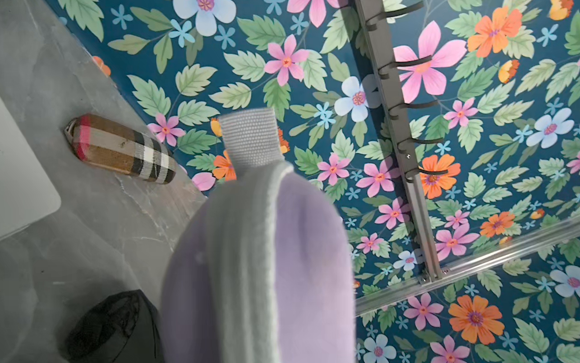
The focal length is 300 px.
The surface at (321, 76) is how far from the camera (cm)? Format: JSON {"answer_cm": 51.4}
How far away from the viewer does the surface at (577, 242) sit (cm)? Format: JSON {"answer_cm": 82.8}
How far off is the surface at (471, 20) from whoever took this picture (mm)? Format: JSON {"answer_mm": 484}
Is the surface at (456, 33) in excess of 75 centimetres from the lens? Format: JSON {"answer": false}
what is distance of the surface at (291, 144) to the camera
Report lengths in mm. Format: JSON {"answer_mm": 583}
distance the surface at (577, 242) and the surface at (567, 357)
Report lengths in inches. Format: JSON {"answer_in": 11.6}
